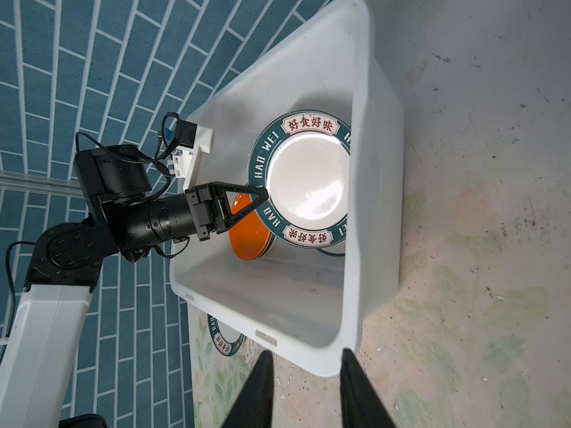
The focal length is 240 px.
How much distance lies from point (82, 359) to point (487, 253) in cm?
87.1

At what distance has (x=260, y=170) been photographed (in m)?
0.350

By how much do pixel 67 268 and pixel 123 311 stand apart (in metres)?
0.549

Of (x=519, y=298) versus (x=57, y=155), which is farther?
(x=57, y=155)

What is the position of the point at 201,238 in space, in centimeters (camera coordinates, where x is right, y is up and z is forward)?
(-10.7, -3.0, 32.0)

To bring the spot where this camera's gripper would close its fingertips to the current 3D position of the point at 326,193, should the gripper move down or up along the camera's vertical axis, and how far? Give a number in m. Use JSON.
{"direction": "up", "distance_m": 0.079}

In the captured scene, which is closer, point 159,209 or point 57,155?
point 159,209

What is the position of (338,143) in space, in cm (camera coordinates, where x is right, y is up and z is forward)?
(7.0, 8.5, 31.3)

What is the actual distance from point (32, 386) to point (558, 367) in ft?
1.615

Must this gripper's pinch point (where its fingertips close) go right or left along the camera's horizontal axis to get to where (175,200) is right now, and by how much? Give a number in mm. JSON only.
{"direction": "left", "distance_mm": 146}

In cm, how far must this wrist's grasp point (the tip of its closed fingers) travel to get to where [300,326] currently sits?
16.6

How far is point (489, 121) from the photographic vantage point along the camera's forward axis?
0.805 feet

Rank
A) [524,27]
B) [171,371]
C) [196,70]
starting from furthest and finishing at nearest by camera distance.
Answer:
[171,371], [196,70], [524,27]

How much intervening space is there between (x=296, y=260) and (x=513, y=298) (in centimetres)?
29.4

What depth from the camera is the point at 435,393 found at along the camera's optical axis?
9.92 inches

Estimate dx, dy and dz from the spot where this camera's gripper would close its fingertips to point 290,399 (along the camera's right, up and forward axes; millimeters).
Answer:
(4, -251, 320)

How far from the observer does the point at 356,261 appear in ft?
0.598

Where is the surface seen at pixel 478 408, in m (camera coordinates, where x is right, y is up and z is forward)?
(0.196, -0.185, 0.223)

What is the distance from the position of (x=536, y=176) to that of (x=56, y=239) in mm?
479

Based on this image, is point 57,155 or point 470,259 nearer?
point 470,259

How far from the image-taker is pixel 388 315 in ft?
0.988

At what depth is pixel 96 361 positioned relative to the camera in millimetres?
641

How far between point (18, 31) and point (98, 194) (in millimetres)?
328

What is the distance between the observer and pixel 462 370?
0.237 meters

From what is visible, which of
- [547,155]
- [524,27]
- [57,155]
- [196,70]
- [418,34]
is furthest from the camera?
[57,155]

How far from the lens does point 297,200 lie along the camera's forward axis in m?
0.344

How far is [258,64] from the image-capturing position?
320mm
